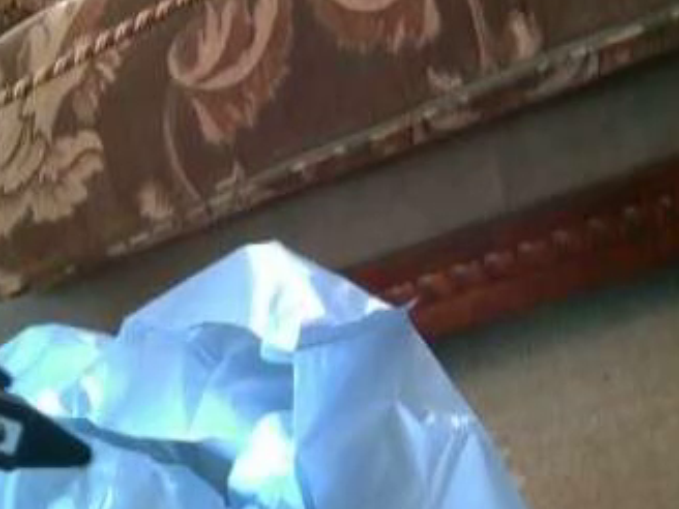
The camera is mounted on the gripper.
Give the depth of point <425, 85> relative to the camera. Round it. 67 cm, roughly.
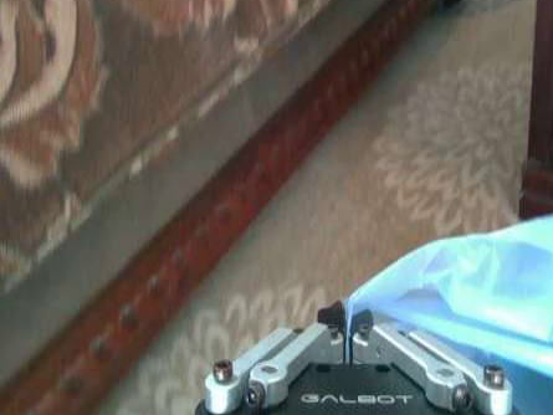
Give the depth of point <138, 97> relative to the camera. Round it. 40 cm, roughly.
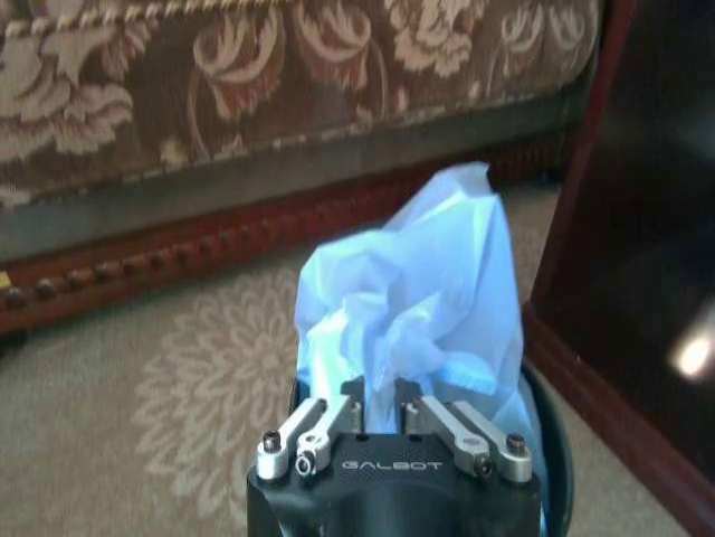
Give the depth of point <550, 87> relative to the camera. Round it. 88 cm, roughly.
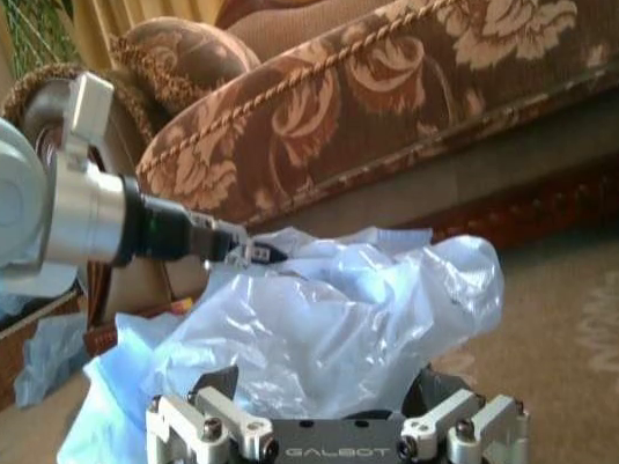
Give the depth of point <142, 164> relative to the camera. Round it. 78 cm, roughly.
